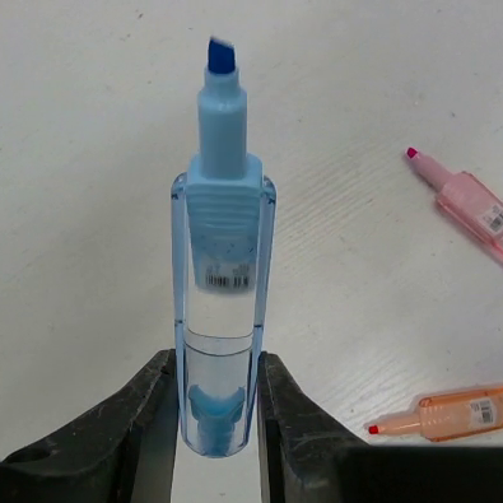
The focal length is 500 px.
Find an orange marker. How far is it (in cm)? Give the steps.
Pixel: (474, 411)
Edges: (460, 392), (468, 434)
Size in pixels = √((468 - 460)² + (434 - 392)²) = 43 px
Physical size ≈ 2.5 cm
Distance from the camera = focal length · physical size / size in pixels = 500 · 2.5 / 43 = 29.1 cm
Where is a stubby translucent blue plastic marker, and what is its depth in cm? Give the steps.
Pixel: (223, 201)
Edges: (172, 248), (270, 248)
Size in pixels = 270 - 172 = 98 px
Physical size ≈ 2.6 cm
Distance from the camera = focal length · physical size / size in pixels = 500 · 2.6 / 98 = 13.3 cm
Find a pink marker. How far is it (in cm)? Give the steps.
Pixel: (464, 196)
Edges: (466, 227), (494, 196)
Size in pixels = √((494 - 466)² + (227 - 196)²) = 42 px
Physical size ≈ 2.5 cm
Distance from the camera = focal length · physical size / size in pixels = 500 · 2.5 / 42 = 29.8 cm
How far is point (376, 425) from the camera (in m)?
0.307
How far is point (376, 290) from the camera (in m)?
0.314
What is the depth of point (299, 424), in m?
0.090
